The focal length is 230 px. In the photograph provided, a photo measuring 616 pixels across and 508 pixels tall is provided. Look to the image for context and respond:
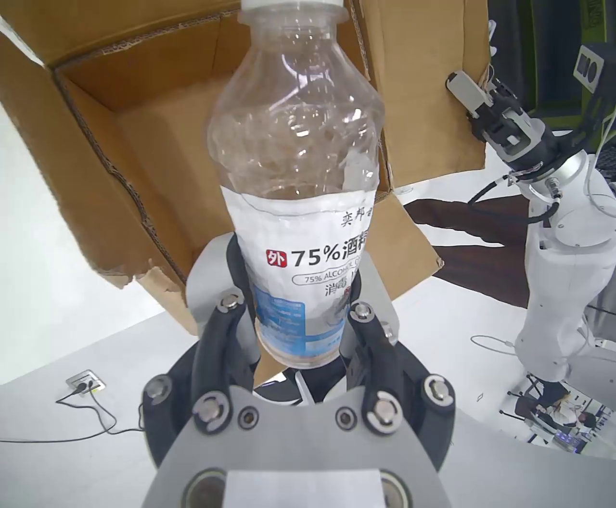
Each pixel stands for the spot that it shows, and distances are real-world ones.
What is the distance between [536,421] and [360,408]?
517.5 centimetres

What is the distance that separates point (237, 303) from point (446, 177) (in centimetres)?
176.0

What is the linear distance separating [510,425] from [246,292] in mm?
5721

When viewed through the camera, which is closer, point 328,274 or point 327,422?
point 327,422

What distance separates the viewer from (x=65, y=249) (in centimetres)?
32.0

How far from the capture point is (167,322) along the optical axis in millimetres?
1012

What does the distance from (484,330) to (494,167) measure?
5.327 ft

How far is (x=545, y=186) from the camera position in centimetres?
26.3

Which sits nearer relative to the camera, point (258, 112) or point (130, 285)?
point (258, 112)

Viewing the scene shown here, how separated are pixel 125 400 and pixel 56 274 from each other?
1.06 metres

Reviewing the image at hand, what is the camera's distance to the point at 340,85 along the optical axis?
2.54 inches

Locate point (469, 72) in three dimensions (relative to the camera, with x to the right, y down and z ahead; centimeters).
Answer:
(19.8, -21.4, 24.7)

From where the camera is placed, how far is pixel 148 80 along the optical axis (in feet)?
0.82

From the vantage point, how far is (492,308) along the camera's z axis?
219.5 centimetres

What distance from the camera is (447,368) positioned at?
7.239 ft

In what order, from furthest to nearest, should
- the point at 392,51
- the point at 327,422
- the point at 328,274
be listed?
the point at 392,51 → the point at 328,274 → the point at 327,422

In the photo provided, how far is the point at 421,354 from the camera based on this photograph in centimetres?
192.7

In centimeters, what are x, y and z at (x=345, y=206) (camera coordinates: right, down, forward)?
(1.5, -1.6, 7.3)

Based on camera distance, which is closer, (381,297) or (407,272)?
(381,297)

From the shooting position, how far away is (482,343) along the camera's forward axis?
92.36 inches

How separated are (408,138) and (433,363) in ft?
7.75

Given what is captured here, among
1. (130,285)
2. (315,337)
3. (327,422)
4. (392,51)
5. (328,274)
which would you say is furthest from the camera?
(130,285)

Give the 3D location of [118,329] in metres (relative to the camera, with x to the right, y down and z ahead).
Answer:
(-0.314, 0.125, 0.381)
